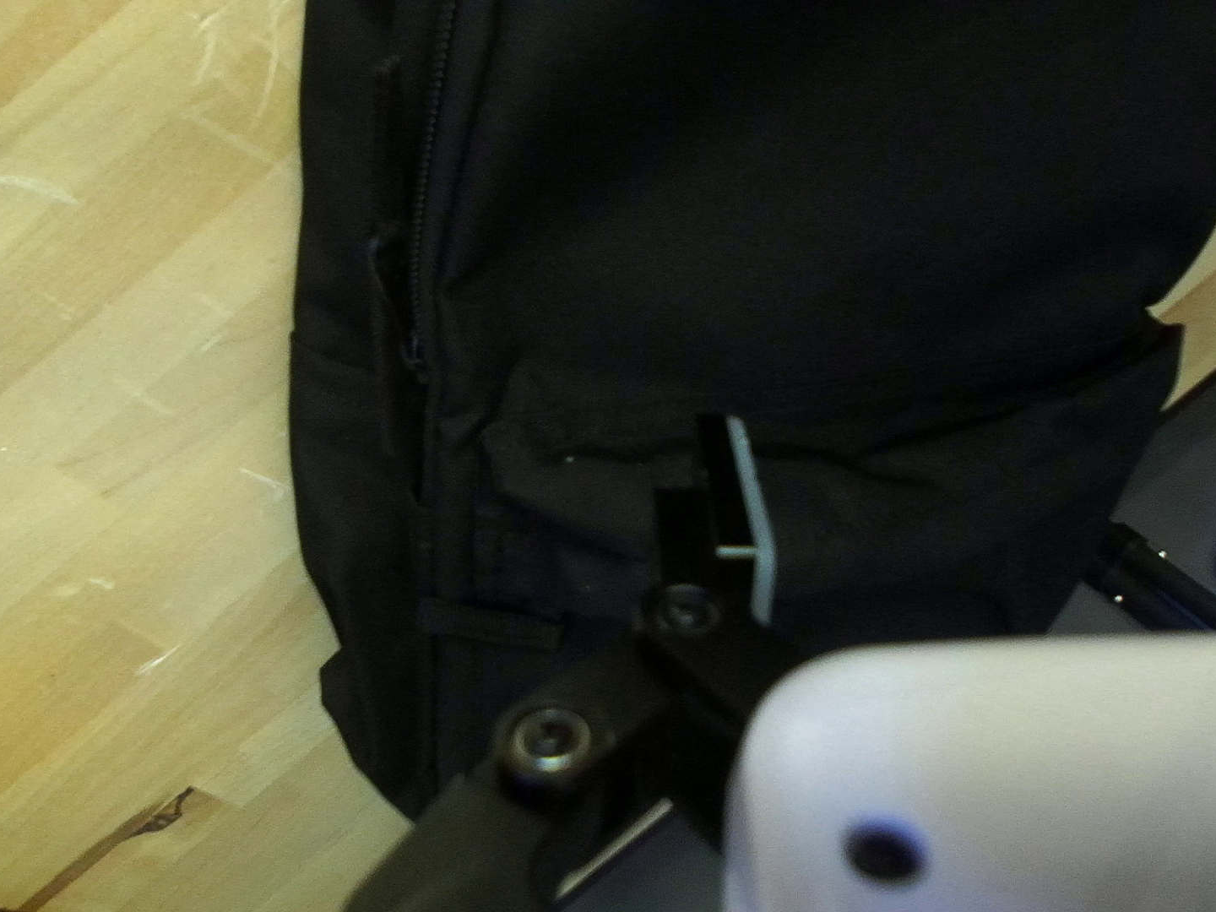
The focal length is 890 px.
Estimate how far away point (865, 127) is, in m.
0.250
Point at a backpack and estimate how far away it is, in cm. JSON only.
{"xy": [827, 219], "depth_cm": 26.0}
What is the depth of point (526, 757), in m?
0.091
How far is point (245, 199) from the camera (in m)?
0.286
